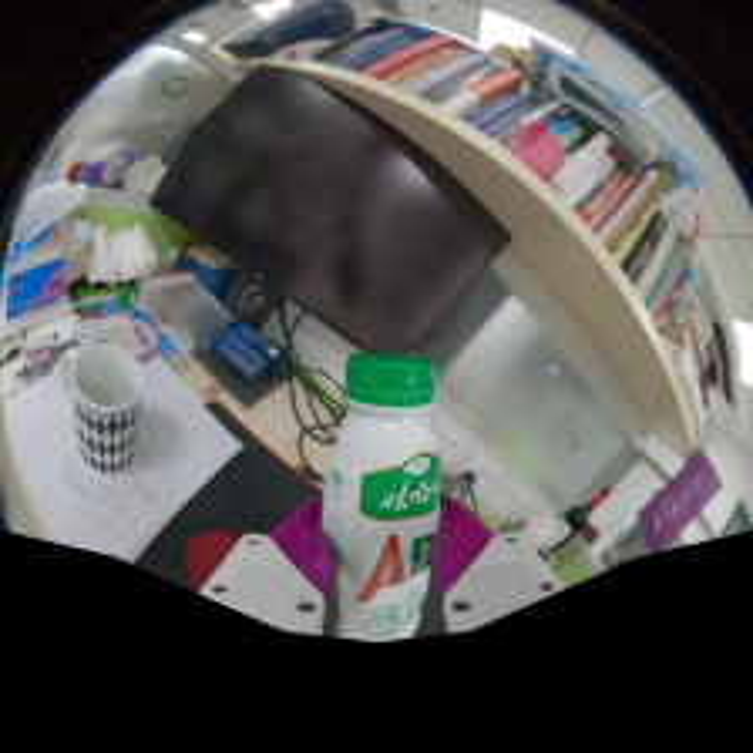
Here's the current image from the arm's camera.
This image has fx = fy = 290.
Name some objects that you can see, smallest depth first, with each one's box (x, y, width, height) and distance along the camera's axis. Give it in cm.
1. pink mesh object: [434, 498, 60, 100]; 9.5 cm
2. pink mesh object: [269, 501, 64, 94]; 9.8 cm
3. black computer monitor: [151, 67, 357, 286]; 36.9 cm
4. blue snack package: [212, 323, 74, 60]; 46.3 cm

